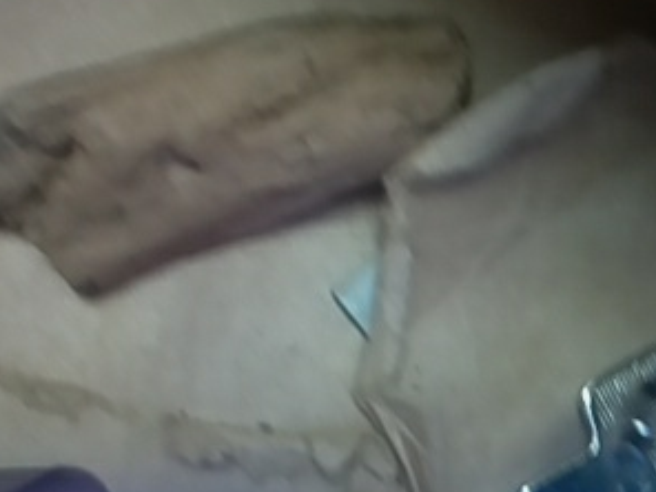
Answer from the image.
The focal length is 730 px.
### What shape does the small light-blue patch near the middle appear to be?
Roughly triangular

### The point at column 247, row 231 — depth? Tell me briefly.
That's 0.094 m.

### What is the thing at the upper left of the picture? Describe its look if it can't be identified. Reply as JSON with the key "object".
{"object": "long brownish piece with a rough, creased surface"}

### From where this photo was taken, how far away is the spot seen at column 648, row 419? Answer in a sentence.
The spot seen at column 648, row 419 sits about 0.097 m away.

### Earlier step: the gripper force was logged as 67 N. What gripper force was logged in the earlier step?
67 N

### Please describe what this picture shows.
A blurry close-up shows a long, rough brownish piece on a pale surface, with a beige sheet-like or panel-like thing at the right and a shiny, metallic-looking object in the lower right corner.

